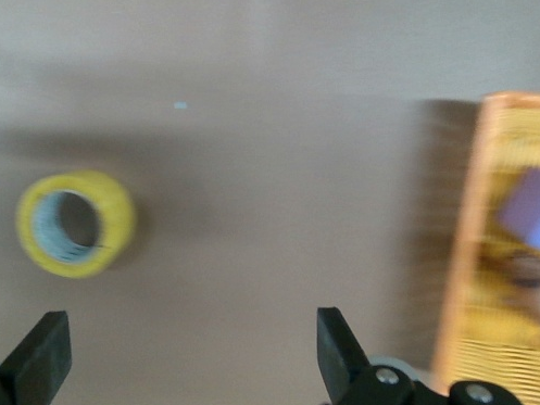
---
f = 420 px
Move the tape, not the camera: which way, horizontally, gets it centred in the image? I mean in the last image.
Right.

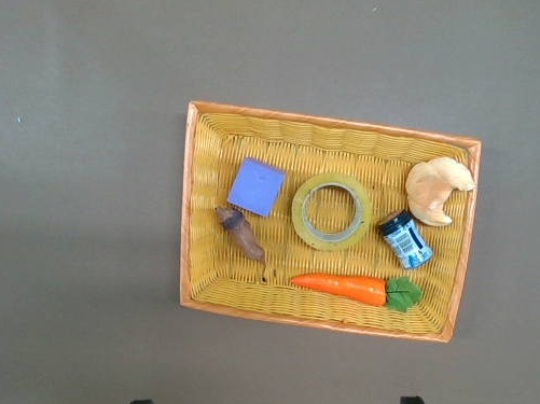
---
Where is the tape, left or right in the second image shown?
Right.

